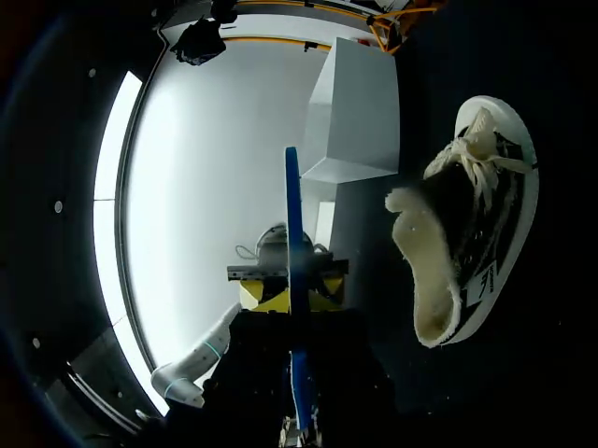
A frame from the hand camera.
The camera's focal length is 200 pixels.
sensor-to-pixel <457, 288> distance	0.09 m
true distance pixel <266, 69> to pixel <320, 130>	1.20 m
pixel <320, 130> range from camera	0.63 m
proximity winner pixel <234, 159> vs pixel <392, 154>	pixel <392, 154>
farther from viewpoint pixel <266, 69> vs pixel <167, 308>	pixel <167, 308>
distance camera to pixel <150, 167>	1.33 m
